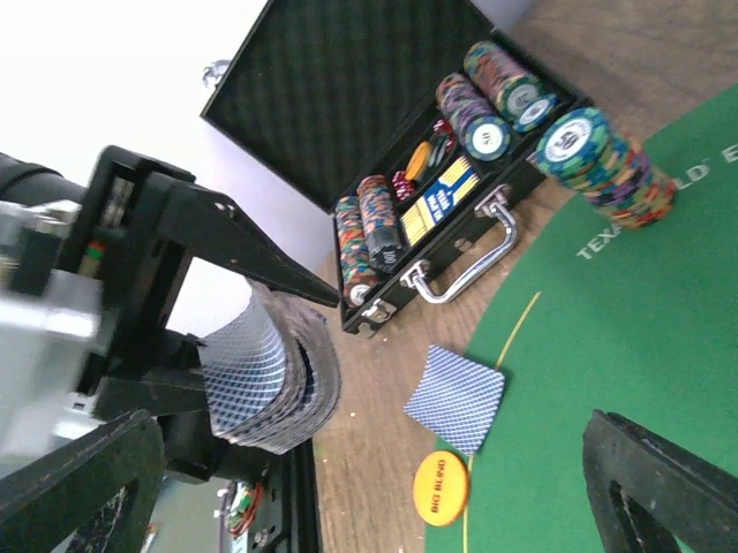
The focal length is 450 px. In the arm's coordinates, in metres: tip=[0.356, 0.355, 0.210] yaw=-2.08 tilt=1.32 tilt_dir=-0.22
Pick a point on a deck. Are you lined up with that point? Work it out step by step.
Deck: pixel (271, 373)
Where the gripper would land if lowered straight down: below the image
Offset right in the image ≈ -0.058 m
Offset up in the image ≈ 0.042 m
Image right, in the arm's axes = (cos(yaw), sin(yaw)) = (cos(-2.08), sin(-2.08)) = (-0.487, -0.873)
Image up, in the arm's axes = (-sin(yaw), cos(yaw)) = (0.873, -0.487)
Move = offset right * image right + offset up * image up = -0.058 * (-0.487, -0.873) + 0.042 * (0.873, -0.487) = (0.065, 0.030) m
Goal = tip + move = (0.356, 0.355) + (0.065, 0.030) = (0.421, 0.385) m
Length of the move = sqrt(0.065^2 + 0.030^2) = 0.072 m
Lined up (within 0.02 m)? 0.072 >= 0.02, so no
